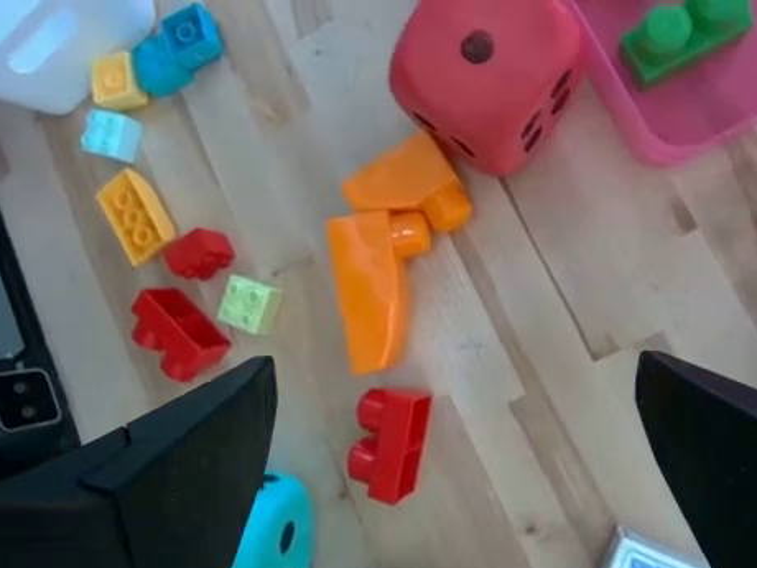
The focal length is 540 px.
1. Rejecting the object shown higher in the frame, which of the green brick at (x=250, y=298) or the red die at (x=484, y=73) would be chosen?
the green brick
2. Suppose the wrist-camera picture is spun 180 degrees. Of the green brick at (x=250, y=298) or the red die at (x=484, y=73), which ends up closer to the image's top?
the green brick
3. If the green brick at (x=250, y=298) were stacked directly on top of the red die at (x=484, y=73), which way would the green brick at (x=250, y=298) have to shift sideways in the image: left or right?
right
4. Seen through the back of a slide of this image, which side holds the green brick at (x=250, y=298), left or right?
right
